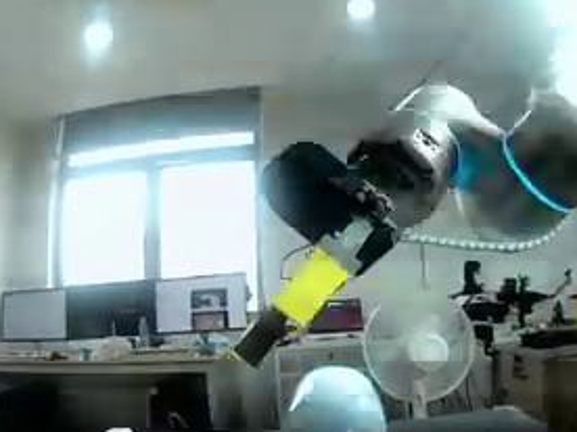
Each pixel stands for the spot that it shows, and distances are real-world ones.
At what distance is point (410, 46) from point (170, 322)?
7.401 ft

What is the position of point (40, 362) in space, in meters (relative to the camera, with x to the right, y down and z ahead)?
(-1.398, 0.731, 2.068)

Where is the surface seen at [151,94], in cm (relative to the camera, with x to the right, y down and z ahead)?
(-100.1, -91.6, 305.2)

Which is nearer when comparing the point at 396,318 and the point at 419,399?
the point at 419,399

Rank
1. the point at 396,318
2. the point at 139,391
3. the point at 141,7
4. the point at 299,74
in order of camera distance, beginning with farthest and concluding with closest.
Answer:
1. the point at 299,74
2. the point at 139,391
3. the point at 141,7
4. the point at 396,318

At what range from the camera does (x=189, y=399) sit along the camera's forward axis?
210.0cm

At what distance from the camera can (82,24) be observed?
87.95 inches

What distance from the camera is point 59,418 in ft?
8.097

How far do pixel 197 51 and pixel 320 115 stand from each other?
37.81 inches

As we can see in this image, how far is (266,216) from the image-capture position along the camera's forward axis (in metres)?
2.941

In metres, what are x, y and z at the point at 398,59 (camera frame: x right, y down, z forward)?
(0.702, -1.082, 2.782)

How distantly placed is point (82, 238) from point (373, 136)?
3.109m

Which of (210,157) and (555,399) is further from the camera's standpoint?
(210,157)

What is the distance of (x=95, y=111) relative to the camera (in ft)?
10.485

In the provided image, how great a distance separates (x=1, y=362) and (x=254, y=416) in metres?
1.584

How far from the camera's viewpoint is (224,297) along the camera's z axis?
2.447 meters

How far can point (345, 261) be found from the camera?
0.798 ft

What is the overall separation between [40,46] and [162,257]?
5.547 ft

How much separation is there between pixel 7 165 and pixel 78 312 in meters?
1.329

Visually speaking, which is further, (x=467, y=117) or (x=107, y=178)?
(x=107, y=178)

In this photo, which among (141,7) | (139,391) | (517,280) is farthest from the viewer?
(139,391)

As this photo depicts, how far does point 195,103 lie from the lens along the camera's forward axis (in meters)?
3.113

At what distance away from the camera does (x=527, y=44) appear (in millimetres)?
2468
